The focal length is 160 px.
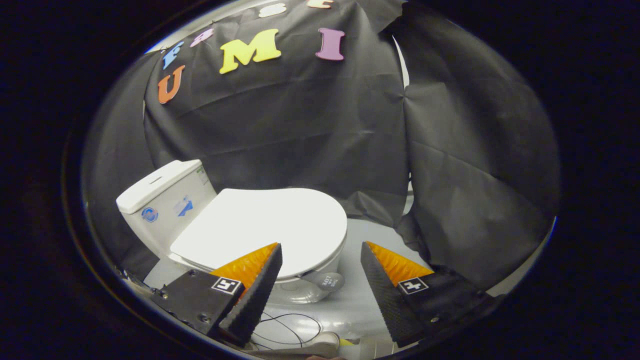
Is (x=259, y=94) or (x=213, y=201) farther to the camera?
(x=259, y=94)

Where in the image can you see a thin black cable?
(293, 327)

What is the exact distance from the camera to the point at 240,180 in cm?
104.1

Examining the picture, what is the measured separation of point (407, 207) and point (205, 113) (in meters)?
1.544

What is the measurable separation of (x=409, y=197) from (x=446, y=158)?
54.2 centimetres

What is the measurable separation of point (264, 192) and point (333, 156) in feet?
1.846

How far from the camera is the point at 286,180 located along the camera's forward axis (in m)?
1.052

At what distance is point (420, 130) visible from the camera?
59.6cm

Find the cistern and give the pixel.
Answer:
(162, 205)

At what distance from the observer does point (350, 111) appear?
80.9 cm

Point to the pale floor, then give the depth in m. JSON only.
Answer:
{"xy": [370, 235], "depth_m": 0.838}

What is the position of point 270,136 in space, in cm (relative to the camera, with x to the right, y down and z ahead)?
(-31.9, -30.8, 88.4)

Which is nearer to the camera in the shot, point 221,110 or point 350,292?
point 350,292

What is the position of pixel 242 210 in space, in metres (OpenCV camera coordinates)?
(-0.241, 0.097, 0.424)

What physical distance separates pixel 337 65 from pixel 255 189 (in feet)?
3.495

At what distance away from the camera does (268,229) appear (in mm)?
357

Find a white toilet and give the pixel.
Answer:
(299, 293)

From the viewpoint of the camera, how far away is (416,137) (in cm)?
63.4

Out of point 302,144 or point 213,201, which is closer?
point 213,201

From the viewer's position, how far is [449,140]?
45.6 centimetres

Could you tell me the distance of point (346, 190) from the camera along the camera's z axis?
3.473 ft
